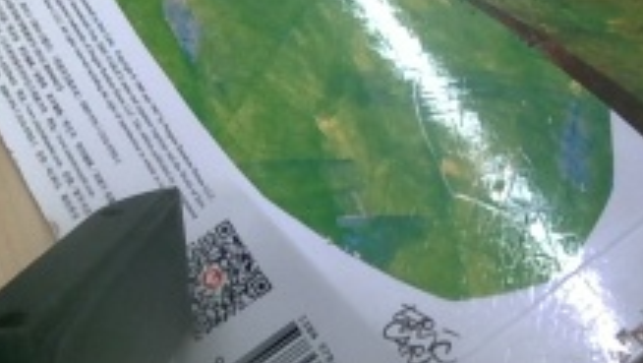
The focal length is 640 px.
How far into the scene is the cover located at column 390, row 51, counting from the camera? 11.1 cm from the camera.
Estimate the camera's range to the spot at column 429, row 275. 9.5 cm from the camera.
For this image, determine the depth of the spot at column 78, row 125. That's 12.3 cm.
